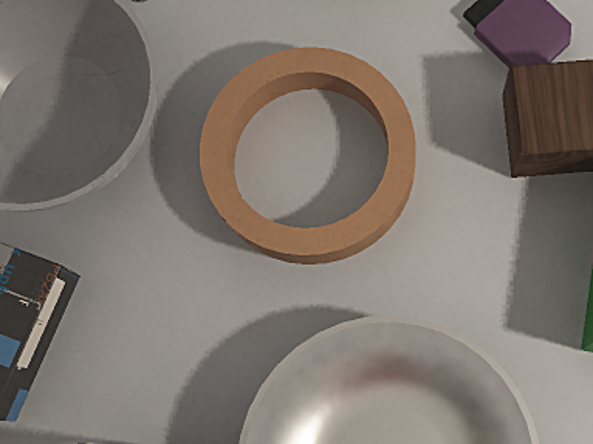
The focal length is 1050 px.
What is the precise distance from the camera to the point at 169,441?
0.49 metres

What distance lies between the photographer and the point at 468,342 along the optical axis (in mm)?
456

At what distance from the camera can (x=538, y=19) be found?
509 millimetres

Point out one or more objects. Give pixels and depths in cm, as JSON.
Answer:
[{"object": "plug", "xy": [519, 23], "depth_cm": 50.9}]

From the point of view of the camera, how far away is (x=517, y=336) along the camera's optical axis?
0.49 meters

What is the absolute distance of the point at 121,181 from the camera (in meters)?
0.52

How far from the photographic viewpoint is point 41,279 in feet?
1.59

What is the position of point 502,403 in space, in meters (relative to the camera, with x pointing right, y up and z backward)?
(0.090, -0.079, -0.458)

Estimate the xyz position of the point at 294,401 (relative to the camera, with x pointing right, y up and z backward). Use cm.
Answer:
(0.0, -8.0, -47.5)

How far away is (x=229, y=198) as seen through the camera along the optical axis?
0.49m

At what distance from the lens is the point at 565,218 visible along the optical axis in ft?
1.63
